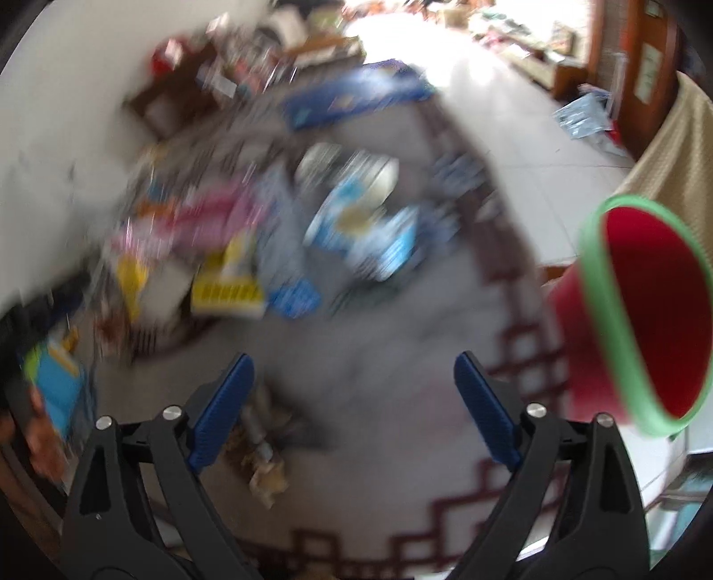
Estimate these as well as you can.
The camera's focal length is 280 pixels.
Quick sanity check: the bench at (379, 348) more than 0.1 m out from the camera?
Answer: Yep.
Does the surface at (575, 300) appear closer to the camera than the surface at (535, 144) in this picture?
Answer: Yep.
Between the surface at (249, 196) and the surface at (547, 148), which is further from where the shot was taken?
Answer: The surface at (547, 148).
